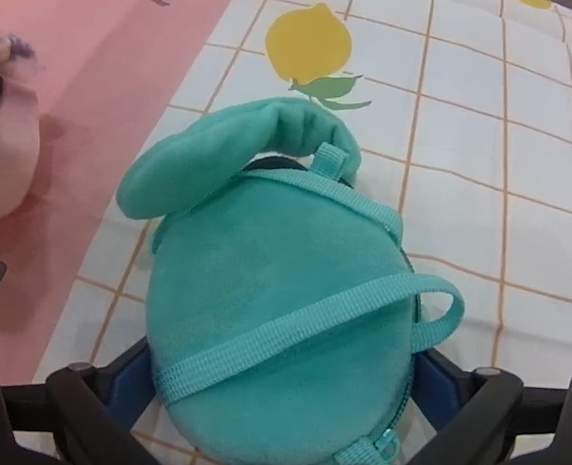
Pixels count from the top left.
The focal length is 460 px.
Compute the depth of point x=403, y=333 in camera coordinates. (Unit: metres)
around 0.120m
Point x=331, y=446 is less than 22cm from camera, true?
yes
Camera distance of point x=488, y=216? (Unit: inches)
around 7.7in
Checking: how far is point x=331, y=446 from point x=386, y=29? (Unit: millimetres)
around 228mm
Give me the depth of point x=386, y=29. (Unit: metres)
around 0.249m
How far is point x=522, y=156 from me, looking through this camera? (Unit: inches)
around 8.3in
